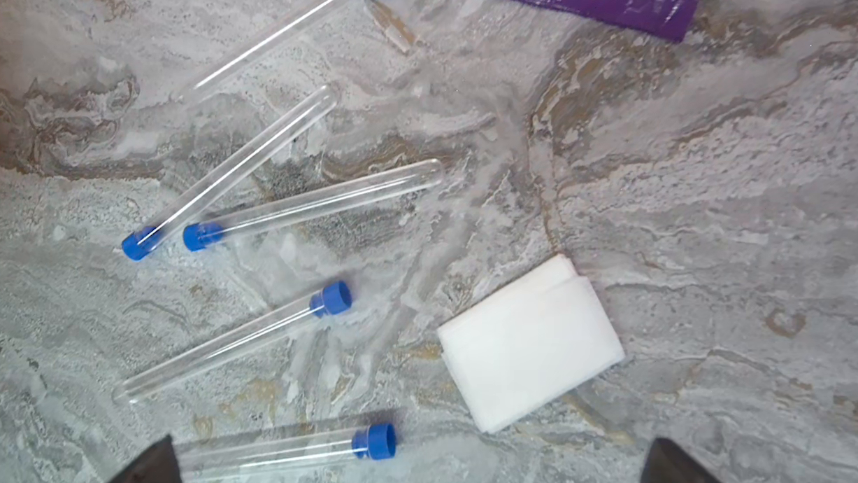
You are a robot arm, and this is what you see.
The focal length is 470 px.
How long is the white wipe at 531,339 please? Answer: 0.08 m
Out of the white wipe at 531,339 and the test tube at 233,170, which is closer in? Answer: the white wipe
